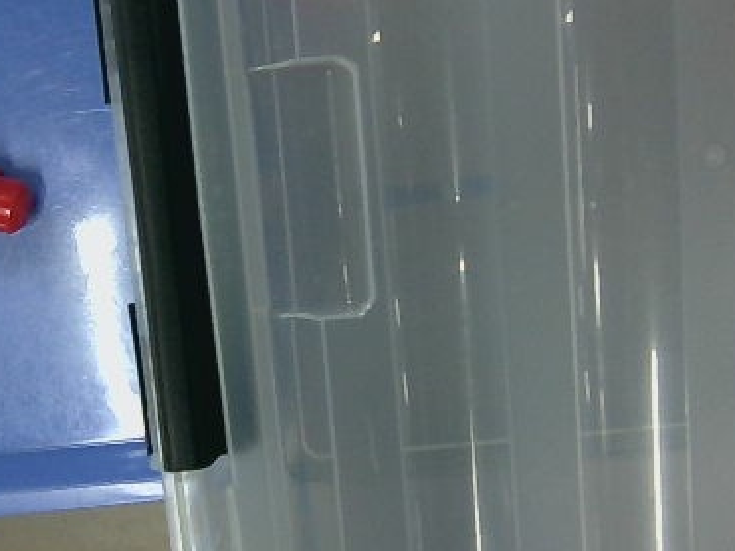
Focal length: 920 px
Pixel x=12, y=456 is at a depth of 48 centimeters.
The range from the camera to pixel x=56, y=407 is 48 centimeters.
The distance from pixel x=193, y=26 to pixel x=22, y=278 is 23 centimeters.
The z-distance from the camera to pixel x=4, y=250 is 46 centimeters.
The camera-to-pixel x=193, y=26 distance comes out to 29 centimeters.
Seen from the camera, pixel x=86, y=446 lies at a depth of 48 centimeters.
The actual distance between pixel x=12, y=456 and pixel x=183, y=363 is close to 23 centimeters.
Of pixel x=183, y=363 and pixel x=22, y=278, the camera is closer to pixel x=183, y=363.
